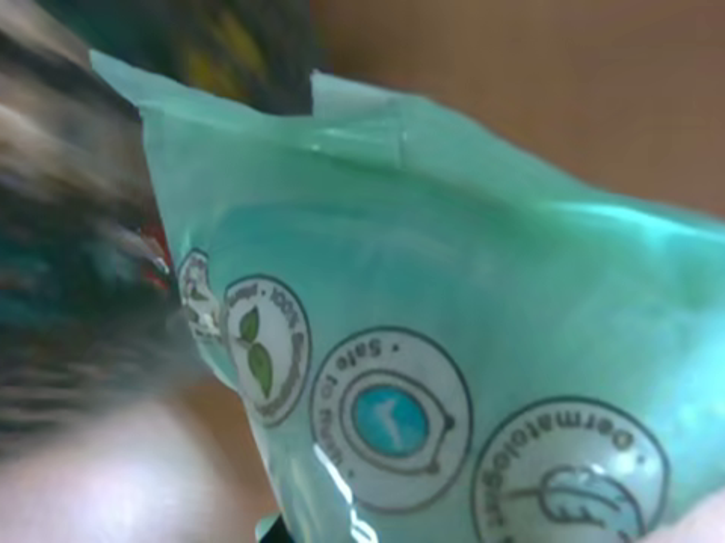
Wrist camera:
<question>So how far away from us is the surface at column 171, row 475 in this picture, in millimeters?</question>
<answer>Around 407 millimeters</answer>
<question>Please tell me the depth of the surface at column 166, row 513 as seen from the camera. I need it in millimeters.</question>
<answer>Around 409 millimeters</answer>
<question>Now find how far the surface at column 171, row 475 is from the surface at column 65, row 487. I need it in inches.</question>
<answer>Around 4.7 inches</answer>
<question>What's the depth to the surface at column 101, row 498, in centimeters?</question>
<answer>Around 43.6 centimeters</answer>
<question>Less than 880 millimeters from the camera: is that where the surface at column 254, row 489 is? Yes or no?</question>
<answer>Yes</answer>
